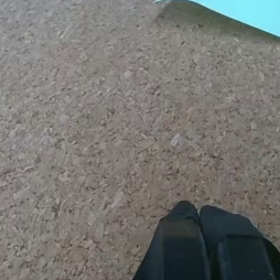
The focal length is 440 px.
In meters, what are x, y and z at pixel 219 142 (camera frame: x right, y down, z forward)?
(0.023, 0.001, 0.124)

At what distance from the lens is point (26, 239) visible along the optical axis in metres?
0.11

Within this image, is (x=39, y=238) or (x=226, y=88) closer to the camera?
(x=39, y=238)

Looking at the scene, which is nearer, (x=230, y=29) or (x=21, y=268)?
(x=21, y=268)

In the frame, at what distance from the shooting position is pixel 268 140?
121 millimetres

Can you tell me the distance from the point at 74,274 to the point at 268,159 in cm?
5.9

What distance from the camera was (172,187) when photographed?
0.12 metres

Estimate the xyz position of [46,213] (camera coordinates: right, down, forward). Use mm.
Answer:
(-25, 20, 115)

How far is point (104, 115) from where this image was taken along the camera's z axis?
0.14 meters

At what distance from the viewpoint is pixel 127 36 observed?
0.17 meters

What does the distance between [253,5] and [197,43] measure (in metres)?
0.03

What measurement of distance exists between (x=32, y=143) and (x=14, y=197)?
20 millimetres

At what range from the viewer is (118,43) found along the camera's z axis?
0.539ft

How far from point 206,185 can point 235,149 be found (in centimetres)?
1.5

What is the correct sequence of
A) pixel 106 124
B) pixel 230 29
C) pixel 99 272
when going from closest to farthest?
pixel 99 272 → pixel 106 124 → pixel 230 29

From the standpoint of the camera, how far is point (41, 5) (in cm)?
19.2

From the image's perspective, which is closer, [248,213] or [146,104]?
[248,213]

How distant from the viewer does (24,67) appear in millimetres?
163

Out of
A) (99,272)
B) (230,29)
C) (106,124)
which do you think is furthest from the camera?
(230,29)

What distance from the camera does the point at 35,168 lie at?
0.418 ft

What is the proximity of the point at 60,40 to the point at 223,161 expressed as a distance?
87mm

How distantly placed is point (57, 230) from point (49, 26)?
99mm

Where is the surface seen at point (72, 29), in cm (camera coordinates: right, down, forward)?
(-2.6, -4.3, 17.6)
